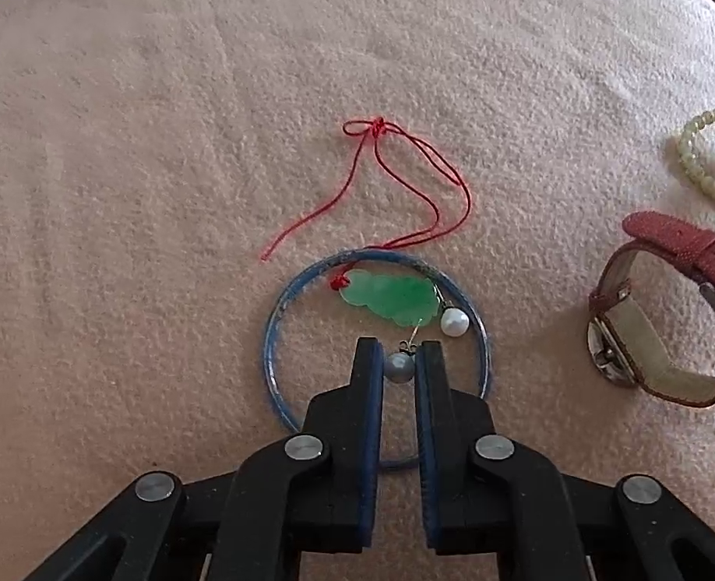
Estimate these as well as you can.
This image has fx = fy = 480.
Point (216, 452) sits 0.132 meters from the camera.
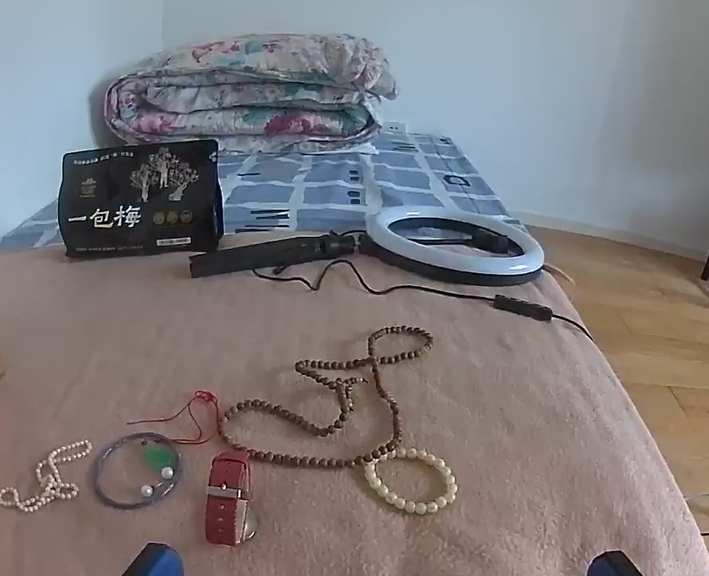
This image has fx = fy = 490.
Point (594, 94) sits 1.584 meters from the camera.
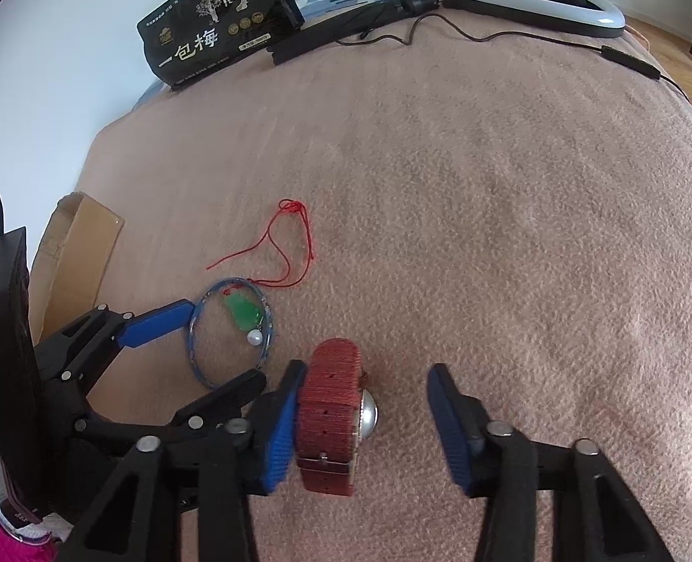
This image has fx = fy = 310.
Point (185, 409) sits 0.121 meters from the camera.
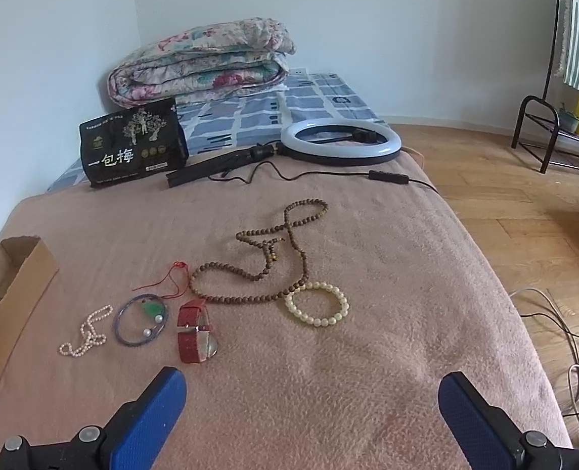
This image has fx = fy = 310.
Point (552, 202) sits 1.048 meters from the camera.
